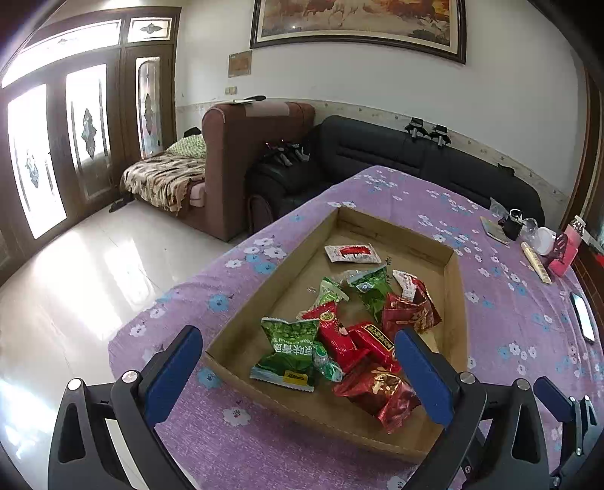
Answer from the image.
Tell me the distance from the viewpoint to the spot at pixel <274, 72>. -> I'd say 1.656 meters.
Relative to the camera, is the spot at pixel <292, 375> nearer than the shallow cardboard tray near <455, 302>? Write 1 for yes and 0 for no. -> 1
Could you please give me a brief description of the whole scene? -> This is a bright living room with a shiny pale floor, sofas along the wall and glass-paneled doors on the left. In front is a table with a purple floral cloth, holding an open cardboard container of colorful snack packets and some small items such as a mug and a pink bottle. Parts of black grippers with blue pads are visible along the bottom of the view.
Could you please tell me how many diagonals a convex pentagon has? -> A convex pentagon has five diagonals.
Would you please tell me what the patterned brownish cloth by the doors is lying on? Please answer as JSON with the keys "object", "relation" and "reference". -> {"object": "patterned brownish cloth", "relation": "on", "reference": "reddish-brown sofa"}
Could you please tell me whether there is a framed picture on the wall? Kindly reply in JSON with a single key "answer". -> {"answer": "yes"}
